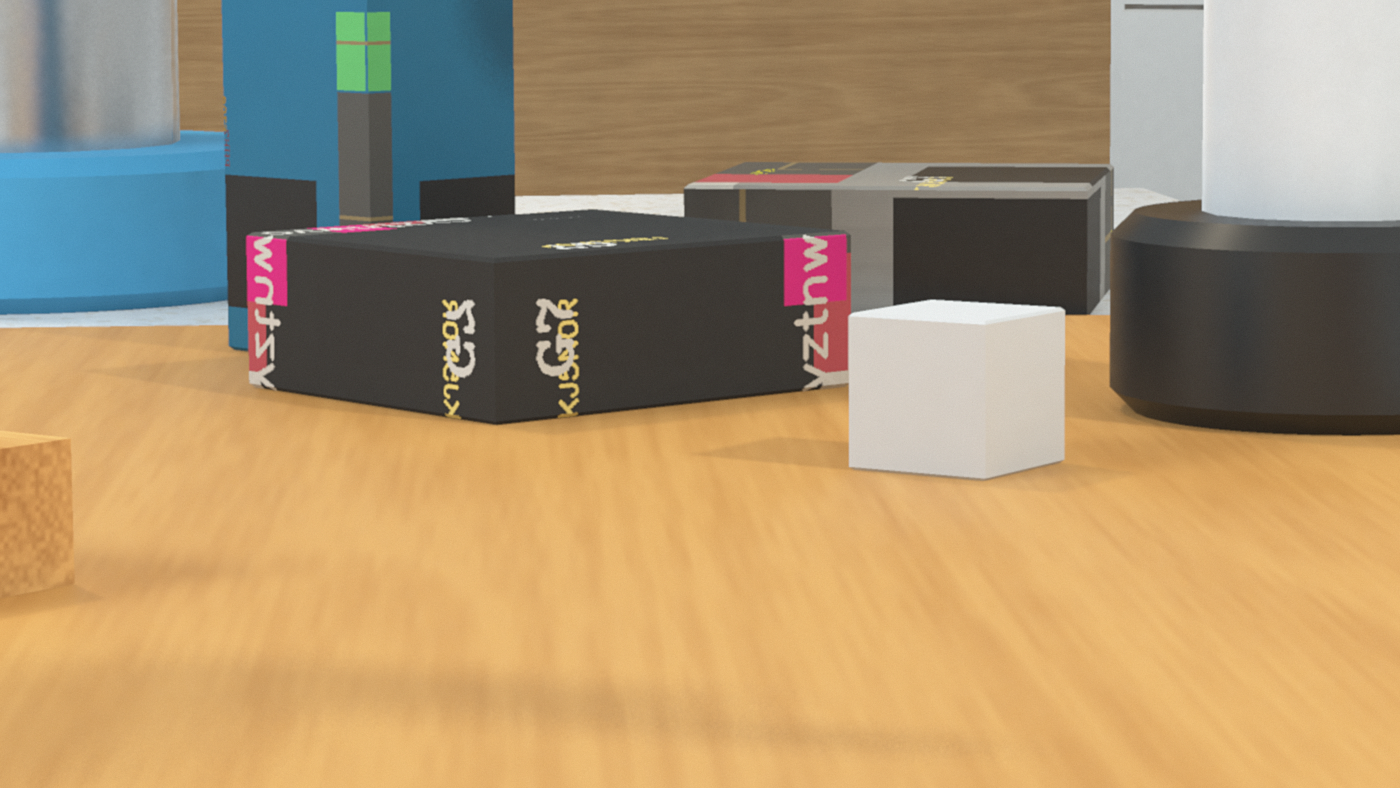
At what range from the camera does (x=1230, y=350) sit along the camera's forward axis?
67.5 cm

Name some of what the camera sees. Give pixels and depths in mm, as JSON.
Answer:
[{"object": "cube", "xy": [956, 389], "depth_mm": 624}]

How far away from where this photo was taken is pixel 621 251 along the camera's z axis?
0.708 metres

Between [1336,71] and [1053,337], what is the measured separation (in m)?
0.080

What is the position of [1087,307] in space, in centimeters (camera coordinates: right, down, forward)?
(8.4, -1.9, 87.7)

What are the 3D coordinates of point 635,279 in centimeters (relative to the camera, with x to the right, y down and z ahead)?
(-1.1, -2.0, 71.0)

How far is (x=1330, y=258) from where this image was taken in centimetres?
66.7

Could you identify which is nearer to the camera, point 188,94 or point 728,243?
point 728,243

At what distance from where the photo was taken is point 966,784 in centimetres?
41.1

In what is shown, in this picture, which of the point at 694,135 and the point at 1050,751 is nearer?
the point at 1050,751

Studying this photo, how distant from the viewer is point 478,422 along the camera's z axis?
69.8cm

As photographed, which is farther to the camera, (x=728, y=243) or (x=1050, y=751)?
(x=728, y=243)

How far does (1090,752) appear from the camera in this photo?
0.426 meters

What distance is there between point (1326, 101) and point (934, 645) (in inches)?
8.76

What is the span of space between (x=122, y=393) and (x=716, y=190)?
0.187m

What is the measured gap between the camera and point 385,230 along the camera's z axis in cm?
74.9

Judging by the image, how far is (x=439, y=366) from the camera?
70.4cm

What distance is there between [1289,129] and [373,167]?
188mm
